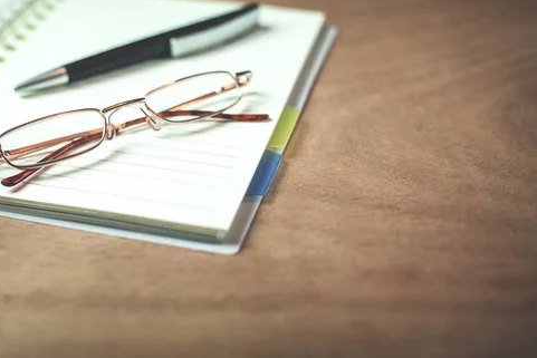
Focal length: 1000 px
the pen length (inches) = 5.0
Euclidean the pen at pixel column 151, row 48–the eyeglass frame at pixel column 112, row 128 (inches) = 2.6
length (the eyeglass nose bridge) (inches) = 0.9
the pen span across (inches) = 0.4
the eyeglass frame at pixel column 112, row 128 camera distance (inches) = 17.9
